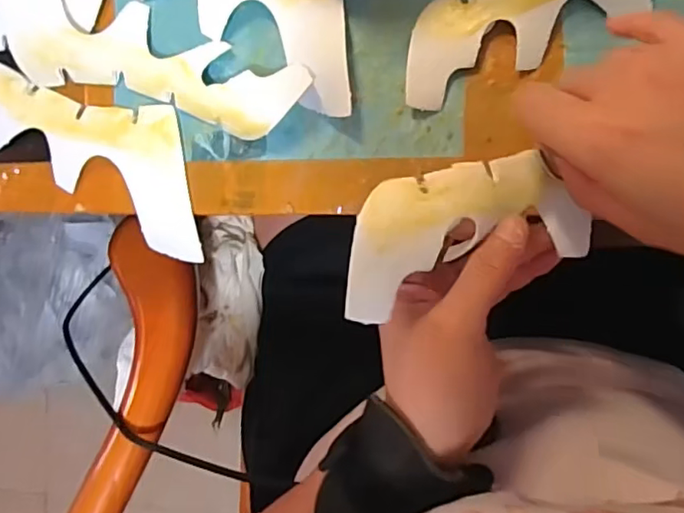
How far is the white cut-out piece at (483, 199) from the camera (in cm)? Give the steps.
Edge pixels: (344, 301), (592, 218)
Actual size ≈ 11.9 cm
Apparent size = √((592 - 344)² + (301 - 218)²) = 262 px
Focal length ≈ 560 px
Distance from the camera = focal length · actual size / apparent size = 560 · 11.9 / 262 = 25.4 cm
